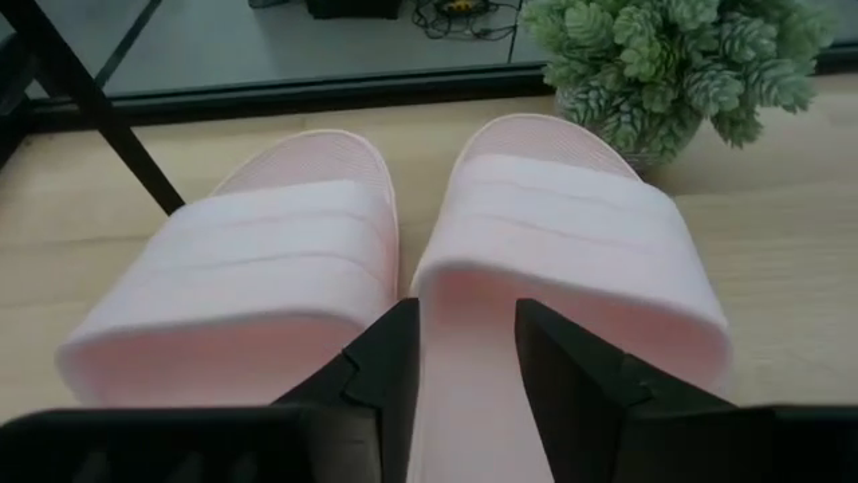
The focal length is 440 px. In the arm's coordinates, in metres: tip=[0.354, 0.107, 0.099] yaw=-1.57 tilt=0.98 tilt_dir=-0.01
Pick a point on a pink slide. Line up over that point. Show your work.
Pink slide: at (258, 283)
Going straight down, the gripper lands at: (453, 427)
Offset right in the image ≈ -0.063 m
Offset up in the image ≈ 0.019 m
Image right, in the arm's axes = (cos(yaw), sin(yaw)) = (cos(-1.57), sin(-1.57)) = (0.001, -1.000)
Image up, in the arm's axes = (-sin(yaw), cos(yaw)) = (1.000, 0.001)
Move = offset right × image right + offset up × image up = -0.063 × (0.001, -1.000) + 0.019 × (1.000, 0.001) = (0.019, 0.063) m
New position = tip + move = (0.354, 0.107) + (0.019, 0.063) = (0.373, 0.170) m
Distance to move = √(0.019² + 0.063²) = 0.066 m
Lined up to begin with (within 0.02 m)? 0.066 ≥ 0.02, so no
